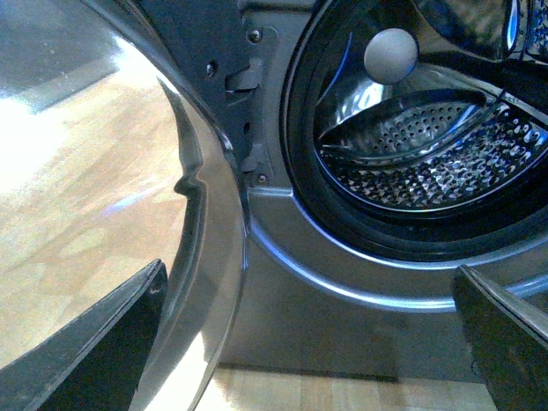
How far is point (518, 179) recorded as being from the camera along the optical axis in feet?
1.64

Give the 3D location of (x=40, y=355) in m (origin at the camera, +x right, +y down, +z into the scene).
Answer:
(-0.043, 0.027, 0.063)

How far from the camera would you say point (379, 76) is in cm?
63.0

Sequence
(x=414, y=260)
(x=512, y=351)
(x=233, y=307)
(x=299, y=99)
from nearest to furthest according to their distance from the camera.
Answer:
1. (x=512, y=351)
2. (x=233, y=307)
3. (x=299, y=99)
4. (x=414, y=260)

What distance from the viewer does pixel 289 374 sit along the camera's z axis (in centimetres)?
63.1

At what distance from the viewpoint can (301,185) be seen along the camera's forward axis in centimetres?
41.3

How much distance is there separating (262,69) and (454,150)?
45.2 centimetres

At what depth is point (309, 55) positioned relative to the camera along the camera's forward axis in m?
0.33

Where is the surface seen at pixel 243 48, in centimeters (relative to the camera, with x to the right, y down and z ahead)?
(-2.6, -13.3, 29.9)

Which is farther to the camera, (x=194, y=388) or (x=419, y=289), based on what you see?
(x=419, y=289)

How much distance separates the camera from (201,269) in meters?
0.27

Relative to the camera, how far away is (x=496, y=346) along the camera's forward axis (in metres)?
0.08

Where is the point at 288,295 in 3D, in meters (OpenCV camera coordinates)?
(0.021, 0.130, 0.506)

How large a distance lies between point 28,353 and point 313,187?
36.7 centimetres

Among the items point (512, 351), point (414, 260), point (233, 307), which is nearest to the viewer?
point (512, 351)

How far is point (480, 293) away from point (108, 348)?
0.09m

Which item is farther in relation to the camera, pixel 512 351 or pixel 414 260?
pixel 414 260

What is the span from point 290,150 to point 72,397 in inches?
13.45

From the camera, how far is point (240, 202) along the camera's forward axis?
0.20 metres

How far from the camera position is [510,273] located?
470mm

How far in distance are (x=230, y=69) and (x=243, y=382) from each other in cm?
54.4

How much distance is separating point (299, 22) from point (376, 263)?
0.32 m

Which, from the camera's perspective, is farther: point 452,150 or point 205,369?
point 452,150
